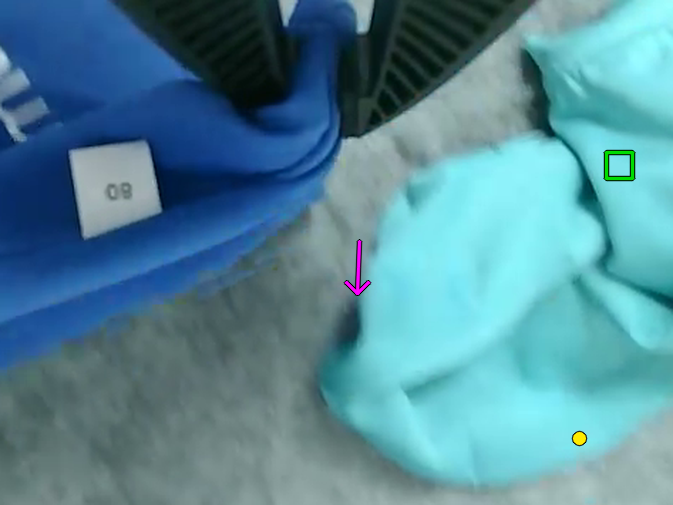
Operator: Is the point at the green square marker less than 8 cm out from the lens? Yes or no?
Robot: no
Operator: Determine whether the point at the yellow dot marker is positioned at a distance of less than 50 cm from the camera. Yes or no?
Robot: yes
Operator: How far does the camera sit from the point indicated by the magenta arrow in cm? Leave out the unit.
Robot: 21.1
